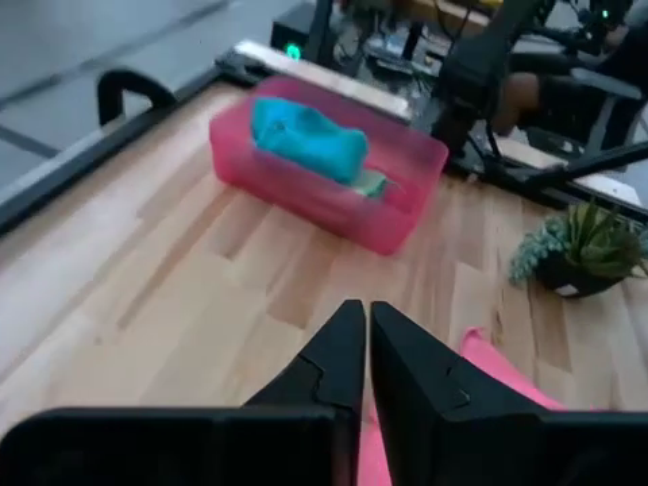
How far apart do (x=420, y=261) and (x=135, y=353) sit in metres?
0.308

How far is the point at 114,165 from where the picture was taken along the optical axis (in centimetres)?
49.1

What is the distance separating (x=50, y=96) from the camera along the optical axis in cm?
207.9

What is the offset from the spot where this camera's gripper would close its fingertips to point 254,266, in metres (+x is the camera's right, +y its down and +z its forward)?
(-0.081, 0.003, 0.324)

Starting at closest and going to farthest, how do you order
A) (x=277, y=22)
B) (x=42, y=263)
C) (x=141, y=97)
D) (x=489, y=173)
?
(x=42, y=263) → (x=141, y=97) → (x=489, y=173) → (x=277, y=22)

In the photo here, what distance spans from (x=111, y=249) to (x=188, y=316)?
0.104 m

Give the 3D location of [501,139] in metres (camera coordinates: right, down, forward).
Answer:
(0.292, -0.170, 0.711)

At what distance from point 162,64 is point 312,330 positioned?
8.512ft

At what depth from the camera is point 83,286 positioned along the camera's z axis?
37.2cm

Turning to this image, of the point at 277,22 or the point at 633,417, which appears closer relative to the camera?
the point at 633,417

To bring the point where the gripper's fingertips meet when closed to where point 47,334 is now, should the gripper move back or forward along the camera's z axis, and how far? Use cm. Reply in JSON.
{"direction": "forward", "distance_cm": 22.6}

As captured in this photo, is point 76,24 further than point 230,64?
Yes

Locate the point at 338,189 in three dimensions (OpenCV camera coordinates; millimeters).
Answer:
(15, -56, 458)

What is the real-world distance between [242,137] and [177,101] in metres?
0.154

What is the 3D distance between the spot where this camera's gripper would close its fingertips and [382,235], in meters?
0.367

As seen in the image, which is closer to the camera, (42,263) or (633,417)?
(633,417)

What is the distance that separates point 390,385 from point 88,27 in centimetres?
324.1

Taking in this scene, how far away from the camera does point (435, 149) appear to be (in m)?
0.581

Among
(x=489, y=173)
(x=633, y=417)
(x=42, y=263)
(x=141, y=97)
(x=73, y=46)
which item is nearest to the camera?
(x=633, y=417)

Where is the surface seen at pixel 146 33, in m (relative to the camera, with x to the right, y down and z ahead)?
(-1.123, -1.331, 2.790)

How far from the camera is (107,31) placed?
105.53 inches

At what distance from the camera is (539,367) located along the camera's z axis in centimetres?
42.3

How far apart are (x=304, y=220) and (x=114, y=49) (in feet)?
8.552

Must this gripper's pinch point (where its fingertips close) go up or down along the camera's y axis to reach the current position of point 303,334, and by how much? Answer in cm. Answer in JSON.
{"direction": "down", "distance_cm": 6.1}

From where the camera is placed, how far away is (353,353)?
0.074 meters

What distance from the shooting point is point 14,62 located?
221.2cm

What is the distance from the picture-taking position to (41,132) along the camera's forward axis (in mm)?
1872
